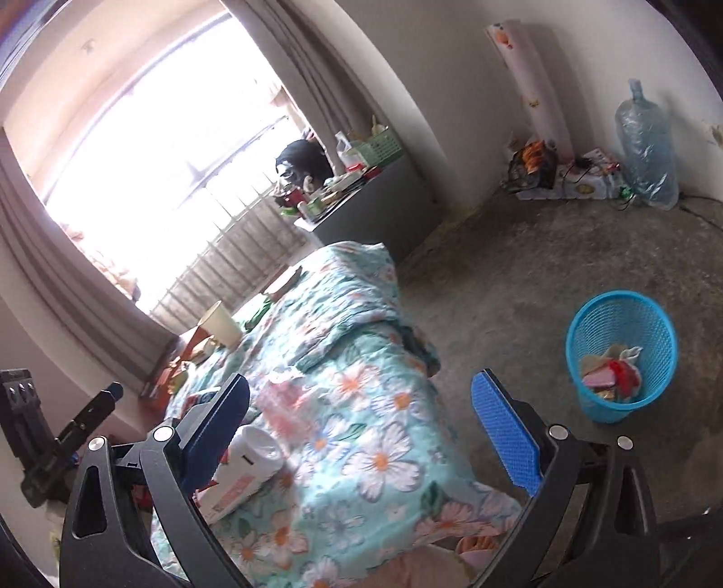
As the crow flies, point (431, 269) to the bed @ (362, 407) is 98 cm.
From the lens, the bed @ (362, 407) is about 27 cm away.
In this image, the depth of point (569, 246) is roughly 78 cm.
